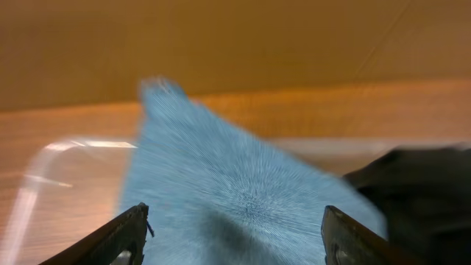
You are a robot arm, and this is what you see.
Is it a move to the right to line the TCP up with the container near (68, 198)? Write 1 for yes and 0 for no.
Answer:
0
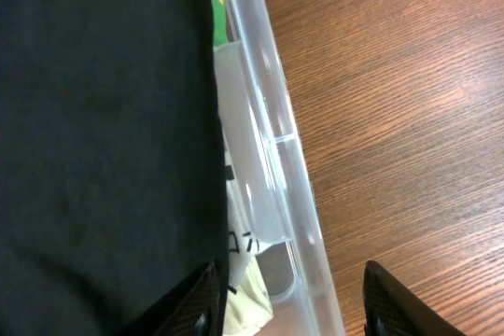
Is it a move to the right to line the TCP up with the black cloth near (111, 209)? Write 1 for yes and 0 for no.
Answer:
0
